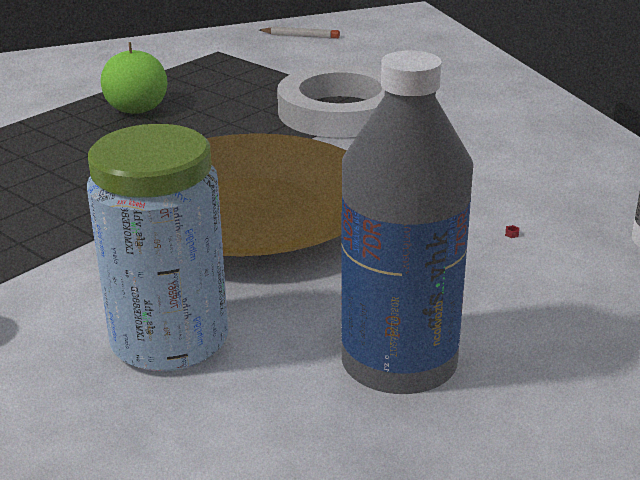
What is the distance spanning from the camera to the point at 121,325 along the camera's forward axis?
1.826ft

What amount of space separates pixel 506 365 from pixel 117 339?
0.23 m

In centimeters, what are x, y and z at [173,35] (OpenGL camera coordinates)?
(-16.5, 23.1, -109.9)

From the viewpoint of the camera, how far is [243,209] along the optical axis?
0.73 metres

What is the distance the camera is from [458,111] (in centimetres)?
90.4

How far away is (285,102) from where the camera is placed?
2.840 feet

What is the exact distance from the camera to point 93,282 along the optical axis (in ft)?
2.15

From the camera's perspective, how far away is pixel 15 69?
1.01 m

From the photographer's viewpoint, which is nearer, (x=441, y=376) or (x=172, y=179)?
(x=172, y=179)

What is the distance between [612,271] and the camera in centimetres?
66.3

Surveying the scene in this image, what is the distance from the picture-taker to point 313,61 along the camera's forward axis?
1022 mm

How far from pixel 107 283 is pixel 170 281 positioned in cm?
4.0

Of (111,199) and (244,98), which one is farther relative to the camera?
(244,98)

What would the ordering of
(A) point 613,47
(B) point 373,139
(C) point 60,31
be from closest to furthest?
(B) point 373,139, (C) point 60,31, (A) point 613,47

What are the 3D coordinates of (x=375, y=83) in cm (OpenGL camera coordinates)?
(5.2, 14.6, -90.8)

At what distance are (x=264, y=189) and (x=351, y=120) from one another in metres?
0.13
